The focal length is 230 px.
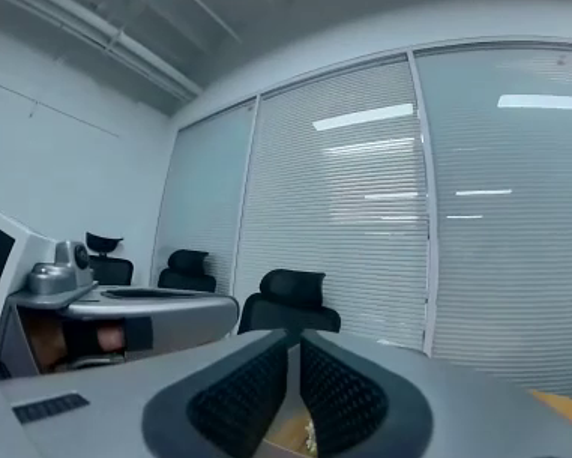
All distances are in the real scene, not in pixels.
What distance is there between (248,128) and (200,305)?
1.643 meters

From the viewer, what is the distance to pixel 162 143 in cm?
221.9

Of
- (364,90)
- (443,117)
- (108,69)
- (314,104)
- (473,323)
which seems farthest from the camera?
(108,69)

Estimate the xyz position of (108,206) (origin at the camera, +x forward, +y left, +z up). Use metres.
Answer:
(1.790, 1.631, 0.195)

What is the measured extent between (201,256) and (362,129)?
1.233 m

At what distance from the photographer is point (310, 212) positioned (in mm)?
1195

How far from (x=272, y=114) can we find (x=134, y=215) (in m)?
1.597

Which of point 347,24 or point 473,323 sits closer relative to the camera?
point 473,323

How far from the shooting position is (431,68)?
933 millimetres

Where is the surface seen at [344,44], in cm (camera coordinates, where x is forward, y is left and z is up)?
(125.2, -39.1, 126.2)

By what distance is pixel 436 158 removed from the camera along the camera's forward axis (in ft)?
2.908

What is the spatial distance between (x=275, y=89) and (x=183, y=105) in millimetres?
1336

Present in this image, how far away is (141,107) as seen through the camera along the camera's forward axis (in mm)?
2037

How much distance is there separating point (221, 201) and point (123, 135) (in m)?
1.415

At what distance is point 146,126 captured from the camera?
207.9 cm

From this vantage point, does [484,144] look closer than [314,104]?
Yes

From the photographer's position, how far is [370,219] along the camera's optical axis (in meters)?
1.021

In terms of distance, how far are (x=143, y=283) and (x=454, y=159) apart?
2549mm

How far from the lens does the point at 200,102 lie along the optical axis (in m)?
2.032

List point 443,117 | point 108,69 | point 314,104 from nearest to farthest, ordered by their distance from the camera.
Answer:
point 443,117
point 314,104
point 108,69

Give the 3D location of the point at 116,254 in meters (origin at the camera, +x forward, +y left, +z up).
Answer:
(1.830, 1.569, -0.245)

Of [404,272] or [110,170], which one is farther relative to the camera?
[110,170]

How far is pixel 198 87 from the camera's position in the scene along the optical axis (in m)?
2.067
